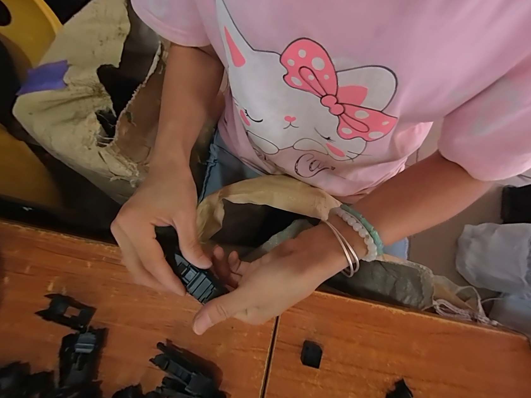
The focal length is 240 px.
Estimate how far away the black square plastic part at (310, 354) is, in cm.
26.7
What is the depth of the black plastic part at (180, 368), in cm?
25.6
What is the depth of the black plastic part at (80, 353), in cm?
26.2
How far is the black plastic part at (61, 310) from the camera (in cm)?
27.3
